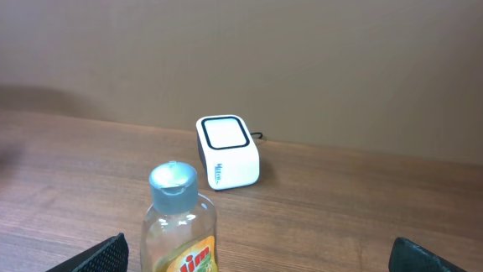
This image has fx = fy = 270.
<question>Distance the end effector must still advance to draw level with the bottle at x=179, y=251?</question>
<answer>2.8 inches or so.</answer>
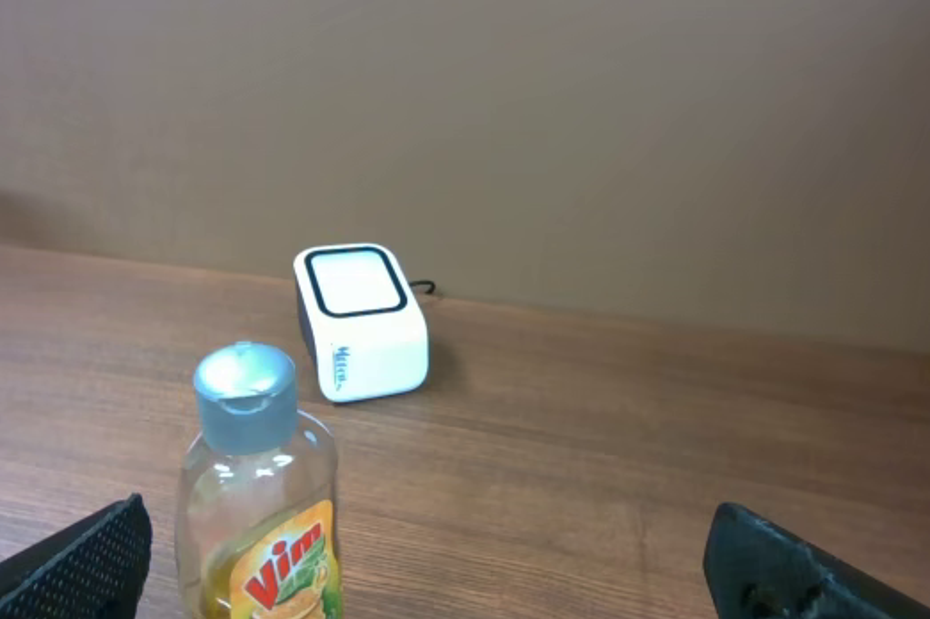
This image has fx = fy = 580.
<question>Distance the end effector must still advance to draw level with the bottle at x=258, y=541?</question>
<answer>2.8 inches or so.</answer>
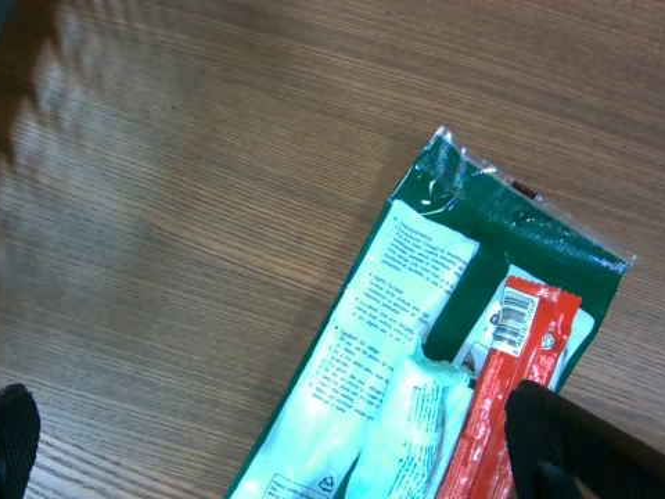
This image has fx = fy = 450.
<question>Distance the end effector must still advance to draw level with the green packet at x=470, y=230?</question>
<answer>6.1 inches or so.</answer>
